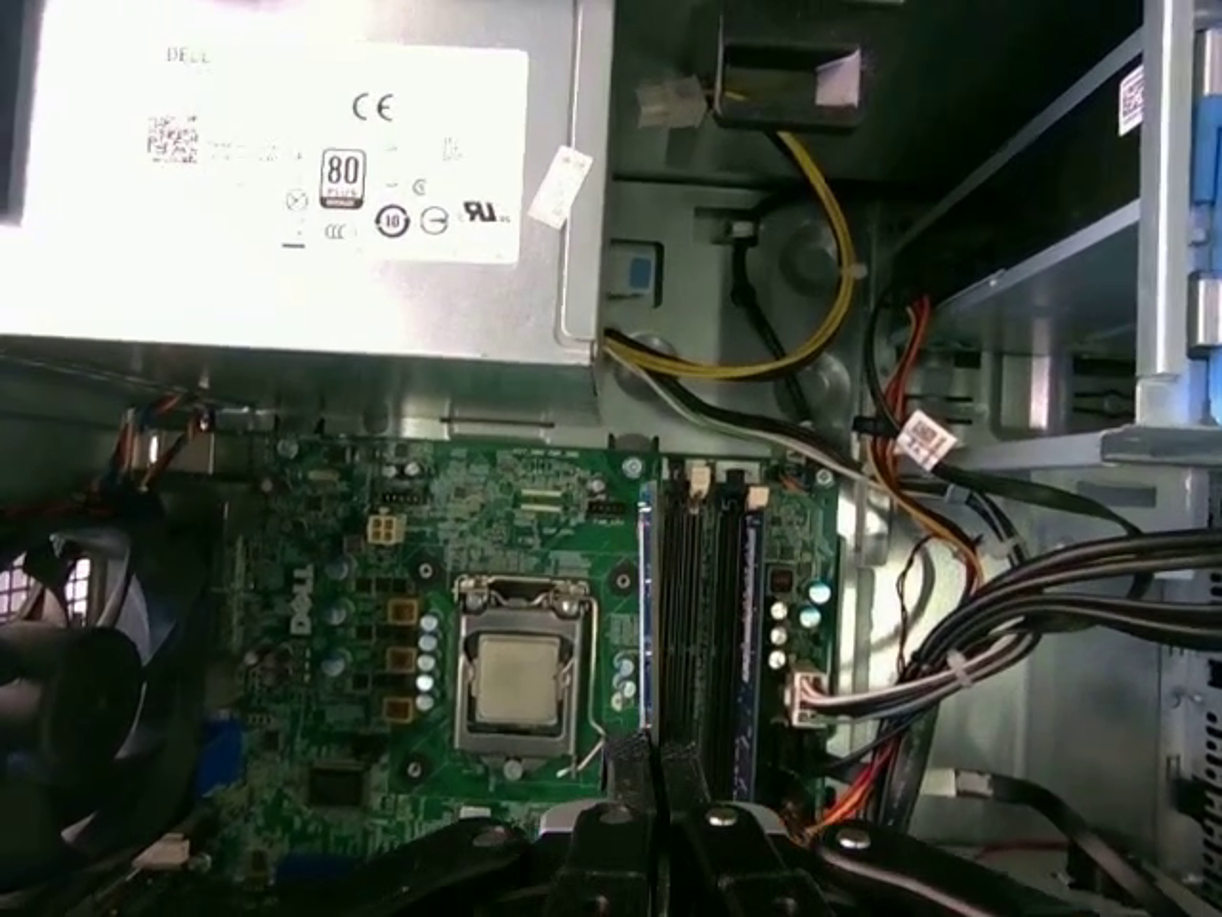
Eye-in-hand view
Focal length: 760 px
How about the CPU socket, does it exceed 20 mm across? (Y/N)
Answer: Y
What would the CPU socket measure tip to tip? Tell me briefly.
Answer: Approximately 66 mm.
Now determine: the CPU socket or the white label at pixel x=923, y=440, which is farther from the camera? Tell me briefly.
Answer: the CPU socket
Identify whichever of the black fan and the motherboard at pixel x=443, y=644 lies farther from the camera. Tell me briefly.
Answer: The motherboard lies farther out.
